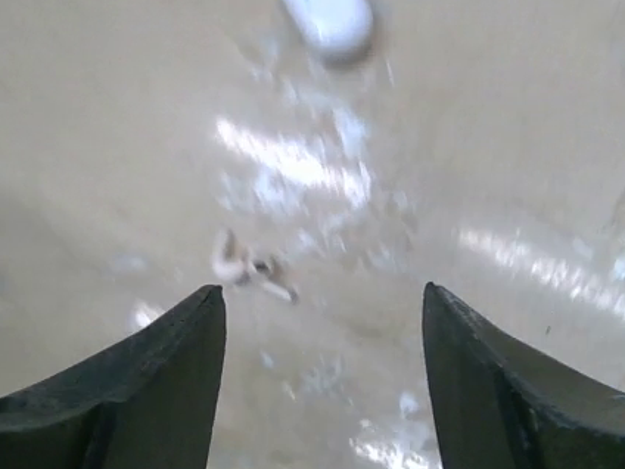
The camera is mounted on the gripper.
What's the depth of the white oval pebble located at (326, 2) in this frame in millimetres? No need to be exact. Return JSON.
=> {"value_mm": 305}
